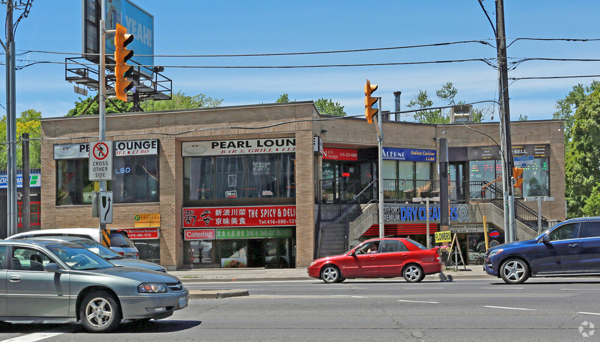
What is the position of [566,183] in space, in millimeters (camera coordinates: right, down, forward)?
(21936, 1003, 50844)

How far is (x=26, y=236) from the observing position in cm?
1734

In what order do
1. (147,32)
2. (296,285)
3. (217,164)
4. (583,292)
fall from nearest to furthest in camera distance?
(583,292), (296,285), (217,164), (147,32)

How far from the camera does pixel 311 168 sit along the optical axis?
28.1 meters

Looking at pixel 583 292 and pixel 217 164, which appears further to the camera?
pixel 217 164

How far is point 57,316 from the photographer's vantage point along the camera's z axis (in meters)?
9.27

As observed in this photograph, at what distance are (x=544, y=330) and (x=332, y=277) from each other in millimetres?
10839

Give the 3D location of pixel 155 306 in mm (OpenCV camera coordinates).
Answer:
(-2141, 2019, 9180)

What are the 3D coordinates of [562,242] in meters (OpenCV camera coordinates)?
(6.87, 1.88, 16.17)

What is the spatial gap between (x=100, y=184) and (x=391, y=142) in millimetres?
18538

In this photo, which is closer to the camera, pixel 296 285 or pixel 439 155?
pixel 296 285

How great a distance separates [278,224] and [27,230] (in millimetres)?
10744

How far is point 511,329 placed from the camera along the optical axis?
9.13m

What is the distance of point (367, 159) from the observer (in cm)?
3325

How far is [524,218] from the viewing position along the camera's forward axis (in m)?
33.8

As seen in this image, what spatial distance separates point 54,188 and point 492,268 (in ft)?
73.6

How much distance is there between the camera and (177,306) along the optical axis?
31.2 feet

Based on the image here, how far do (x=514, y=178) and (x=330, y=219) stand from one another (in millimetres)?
9619

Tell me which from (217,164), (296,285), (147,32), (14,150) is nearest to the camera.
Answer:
(296,285)

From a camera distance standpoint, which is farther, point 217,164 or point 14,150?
point 217,164

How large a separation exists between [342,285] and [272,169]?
11648mm

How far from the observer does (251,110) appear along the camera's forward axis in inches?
1136

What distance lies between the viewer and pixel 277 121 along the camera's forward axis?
28609 mm
